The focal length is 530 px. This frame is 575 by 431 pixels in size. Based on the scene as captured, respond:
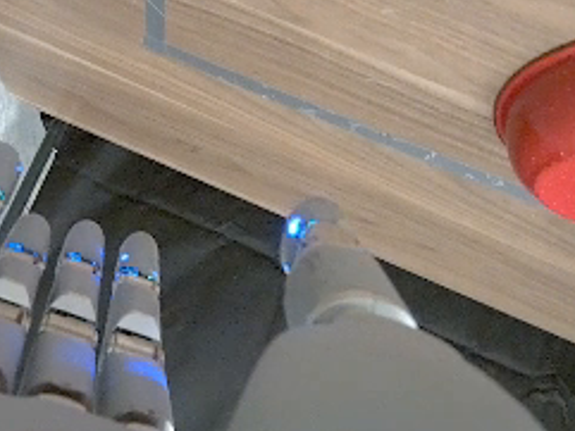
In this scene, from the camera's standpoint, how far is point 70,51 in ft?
1.815

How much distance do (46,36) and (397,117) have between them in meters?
0.364

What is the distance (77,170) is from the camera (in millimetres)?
716

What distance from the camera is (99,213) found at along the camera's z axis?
707 millimetres

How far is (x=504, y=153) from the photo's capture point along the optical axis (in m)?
0.501

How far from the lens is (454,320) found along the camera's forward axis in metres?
0.808

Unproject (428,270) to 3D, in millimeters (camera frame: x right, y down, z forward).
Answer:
(175, 71, 763)

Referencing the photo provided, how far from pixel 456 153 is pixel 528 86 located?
0.361 ft

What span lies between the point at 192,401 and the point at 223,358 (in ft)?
0.221

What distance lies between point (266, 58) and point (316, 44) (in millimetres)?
50

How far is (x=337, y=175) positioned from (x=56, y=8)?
1.091ft

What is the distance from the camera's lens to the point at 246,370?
0.703 metres

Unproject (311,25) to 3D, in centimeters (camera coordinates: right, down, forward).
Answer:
(1.2, -13.2, 43.0)

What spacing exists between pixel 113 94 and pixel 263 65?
22.0 cm

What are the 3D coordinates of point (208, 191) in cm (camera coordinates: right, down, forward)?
(-11.6, -3.1, 75.6)

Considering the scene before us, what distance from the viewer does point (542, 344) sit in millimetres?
839

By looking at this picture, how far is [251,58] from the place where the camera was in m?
0.480

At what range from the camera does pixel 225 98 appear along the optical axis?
0.548m
